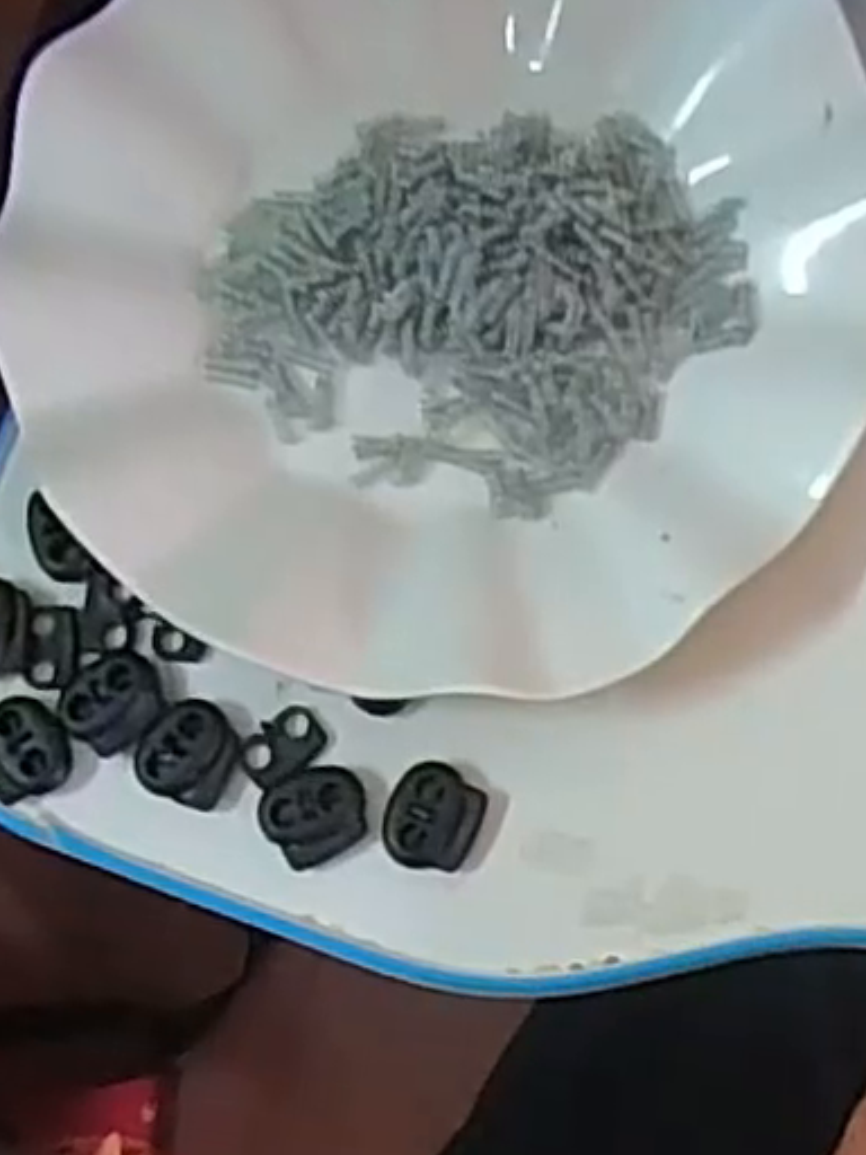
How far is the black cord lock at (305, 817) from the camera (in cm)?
30.8
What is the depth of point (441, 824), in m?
0.305
